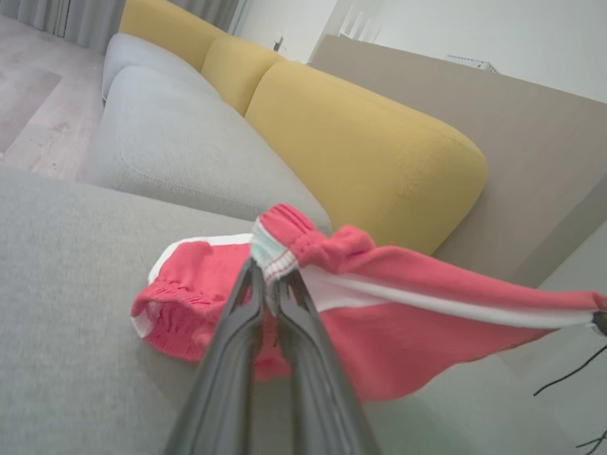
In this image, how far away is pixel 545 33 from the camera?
1179 millimetres

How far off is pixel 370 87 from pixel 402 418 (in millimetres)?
1392

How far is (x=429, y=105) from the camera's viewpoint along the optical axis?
115.3 cm

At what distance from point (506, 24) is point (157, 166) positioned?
4.829ft

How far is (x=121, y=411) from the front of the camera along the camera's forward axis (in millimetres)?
164

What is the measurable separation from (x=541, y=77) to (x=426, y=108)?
41.1cm

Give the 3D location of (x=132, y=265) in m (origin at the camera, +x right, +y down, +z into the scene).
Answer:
(-0.153, 0.034, 0.260)

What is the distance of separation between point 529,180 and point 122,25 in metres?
2.784

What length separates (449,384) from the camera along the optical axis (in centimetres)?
38.2

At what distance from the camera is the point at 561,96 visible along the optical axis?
84.7 centimetres

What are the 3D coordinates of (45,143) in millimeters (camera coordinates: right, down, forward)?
(-952, -315, 1038)

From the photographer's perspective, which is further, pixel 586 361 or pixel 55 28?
pixel 55 28

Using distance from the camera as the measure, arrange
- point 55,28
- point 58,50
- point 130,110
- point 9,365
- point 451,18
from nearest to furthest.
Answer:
point 9,365 → point 130,110 → point 451,18 → point 58,50 → point 55,28

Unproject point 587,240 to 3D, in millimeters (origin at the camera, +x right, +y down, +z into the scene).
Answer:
(769, 36, 895)

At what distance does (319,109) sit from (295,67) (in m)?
0.427

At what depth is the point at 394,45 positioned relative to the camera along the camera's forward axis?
1740mm

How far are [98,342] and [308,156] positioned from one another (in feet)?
3.202

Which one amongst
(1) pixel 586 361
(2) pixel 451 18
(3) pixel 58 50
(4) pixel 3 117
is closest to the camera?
(1) pixel 586 361

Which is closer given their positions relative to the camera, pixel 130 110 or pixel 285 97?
pixel 130 110

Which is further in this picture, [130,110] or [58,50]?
[58,50]

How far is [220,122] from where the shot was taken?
99.6cm

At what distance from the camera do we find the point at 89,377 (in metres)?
0.169

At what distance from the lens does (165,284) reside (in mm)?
211
